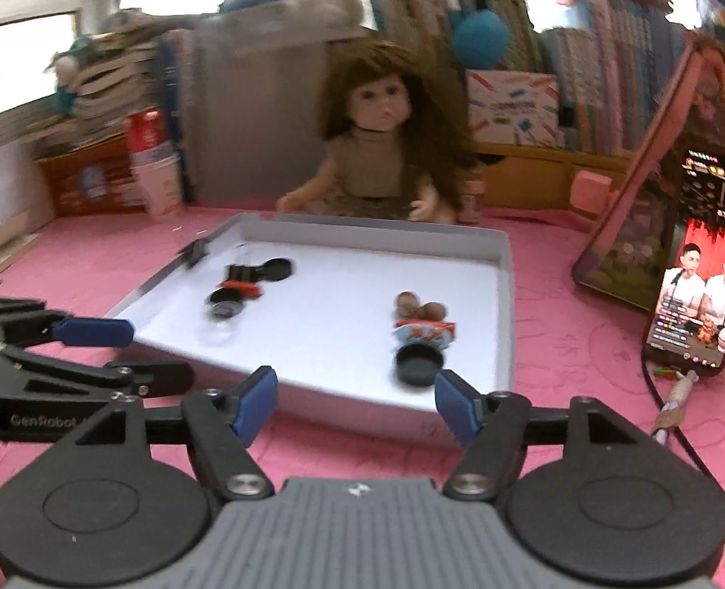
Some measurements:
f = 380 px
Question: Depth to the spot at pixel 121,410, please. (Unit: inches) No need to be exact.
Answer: 3

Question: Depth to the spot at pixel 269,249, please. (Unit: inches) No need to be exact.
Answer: 16

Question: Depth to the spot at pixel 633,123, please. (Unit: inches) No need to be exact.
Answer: 15

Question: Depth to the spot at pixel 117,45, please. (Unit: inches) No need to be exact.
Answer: 17

